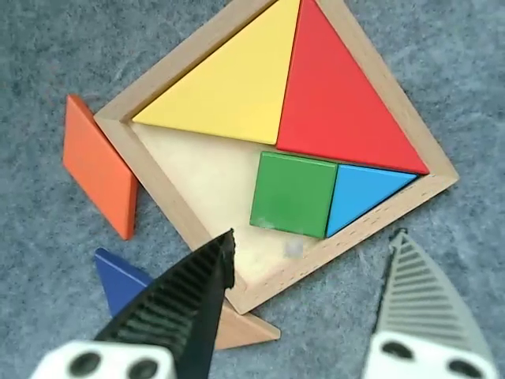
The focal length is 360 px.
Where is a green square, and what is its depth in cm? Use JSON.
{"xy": [293, 191], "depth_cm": 16.3}
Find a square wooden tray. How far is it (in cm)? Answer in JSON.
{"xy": [199, 177], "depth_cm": 17.5}
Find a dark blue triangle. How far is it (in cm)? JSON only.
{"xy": [123, 280], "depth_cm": 18.0}
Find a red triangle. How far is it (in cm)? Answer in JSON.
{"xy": [335, 116], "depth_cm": 15.5}
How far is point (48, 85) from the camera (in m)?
0.179
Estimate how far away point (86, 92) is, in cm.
17.7
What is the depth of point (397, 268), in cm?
10.0
